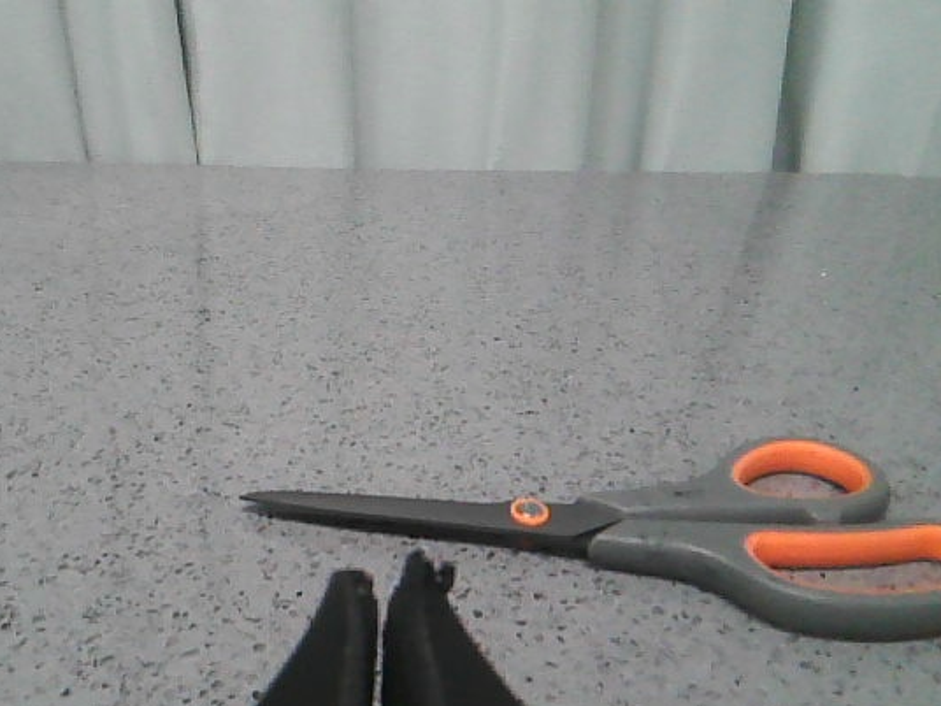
the scissors located at (646, 522) forward offset from the gripper tips along the gripper's axis (m)	0.110
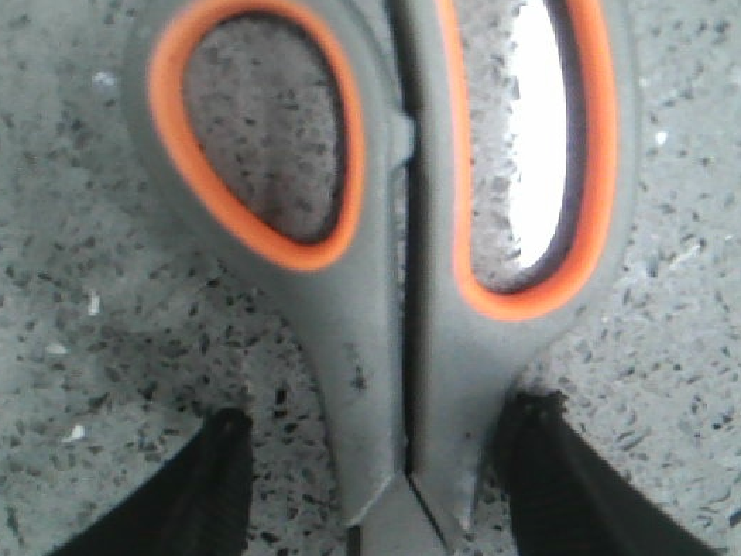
the scissors located at (370, 291) forward offset from the gripper tips along the gripper's axis (m)	0.005
